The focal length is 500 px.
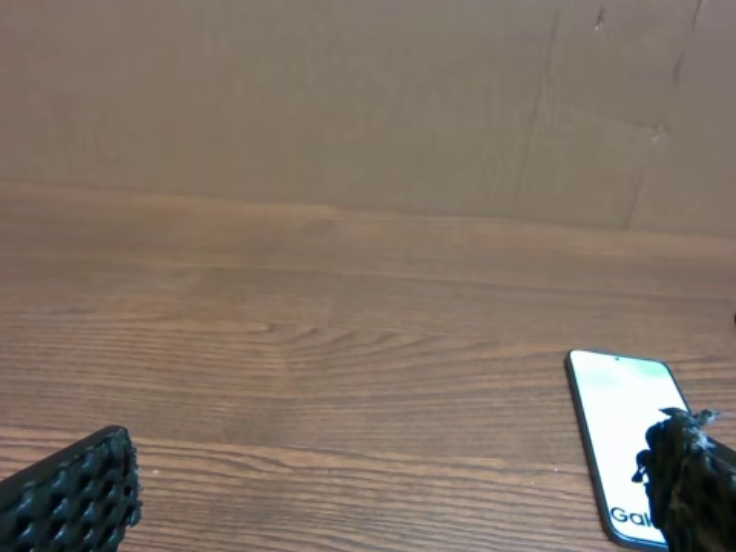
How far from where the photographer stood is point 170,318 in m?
0.406

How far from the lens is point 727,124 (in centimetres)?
55.9

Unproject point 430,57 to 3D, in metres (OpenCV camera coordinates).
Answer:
(0.068, -0.238, 0.541)

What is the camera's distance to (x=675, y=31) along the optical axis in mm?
517

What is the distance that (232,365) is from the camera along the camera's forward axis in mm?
360

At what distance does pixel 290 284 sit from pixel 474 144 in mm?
283

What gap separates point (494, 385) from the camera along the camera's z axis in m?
0.357

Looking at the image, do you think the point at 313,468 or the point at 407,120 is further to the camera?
the point at 407,120

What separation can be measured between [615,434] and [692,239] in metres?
0.396

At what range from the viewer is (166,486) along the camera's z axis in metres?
0.274

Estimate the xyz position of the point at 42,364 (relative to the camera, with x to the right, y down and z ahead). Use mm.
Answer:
(-229, 62, 352)

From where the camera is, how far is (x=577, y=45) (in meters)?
0.528

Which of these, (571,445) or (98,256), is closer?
(571,445)

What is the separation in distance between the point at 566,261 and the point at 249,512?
408mm

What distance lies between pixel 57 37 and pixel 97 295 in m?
0.324

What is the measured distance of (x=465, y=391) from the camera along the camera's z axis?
0.351 meters
